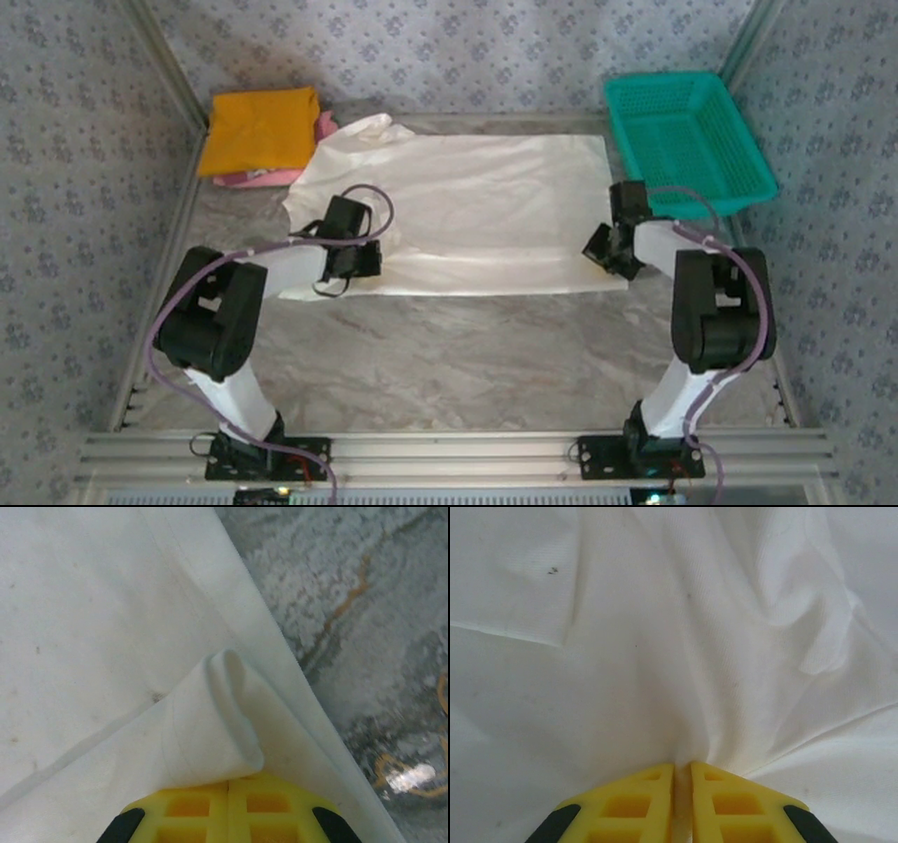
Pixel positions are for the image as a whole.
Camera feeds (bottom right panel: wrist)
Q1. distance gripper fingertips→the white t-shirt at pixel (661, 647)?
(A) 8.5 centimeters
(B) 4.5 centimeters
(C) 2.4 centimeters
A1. (B)

